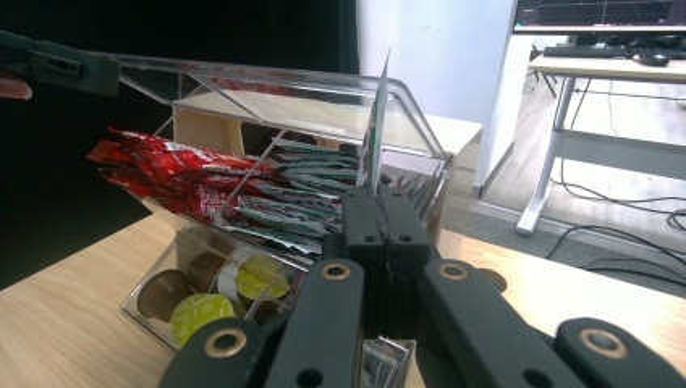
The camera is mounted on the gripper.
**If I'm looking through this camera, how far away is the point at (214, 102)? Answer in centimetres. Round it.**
~30 cm

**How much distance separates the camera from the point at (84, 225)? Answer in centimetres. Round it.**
~101 cm

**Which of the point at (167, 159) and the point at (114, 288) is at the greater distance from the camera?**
The point at (114, 288)

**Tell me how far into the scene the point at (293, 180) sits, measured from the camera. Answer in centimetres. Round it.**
~27 cm

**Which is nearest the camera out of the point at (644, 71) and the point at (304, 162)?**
The point at (304, 162)

